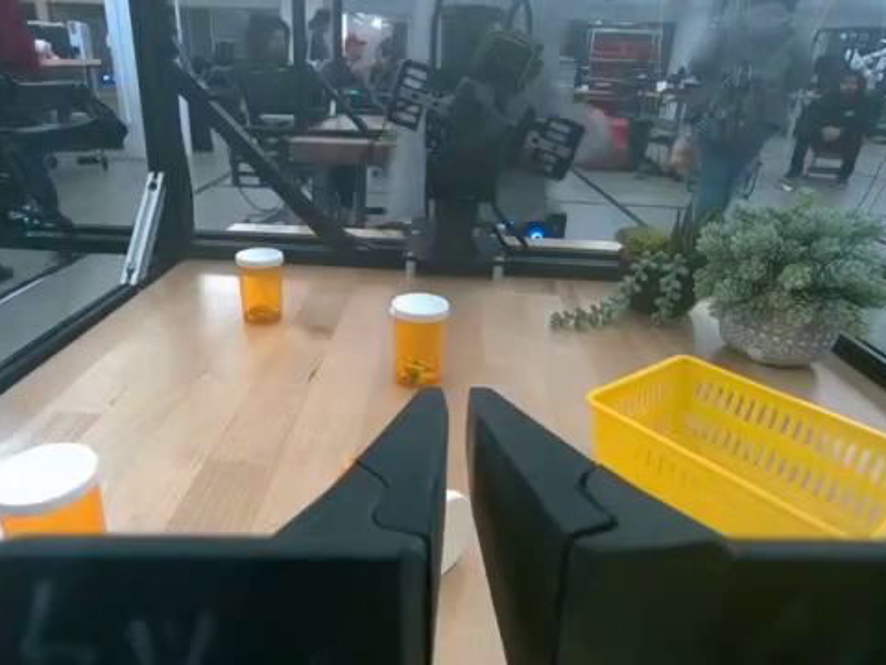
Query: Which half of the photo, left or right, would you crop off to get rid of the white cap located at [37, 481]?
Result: left
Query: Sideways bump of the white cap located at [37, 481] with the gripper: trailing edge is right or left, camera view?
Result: right
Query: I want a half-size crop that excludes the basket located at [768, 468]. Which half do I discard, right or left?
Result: right
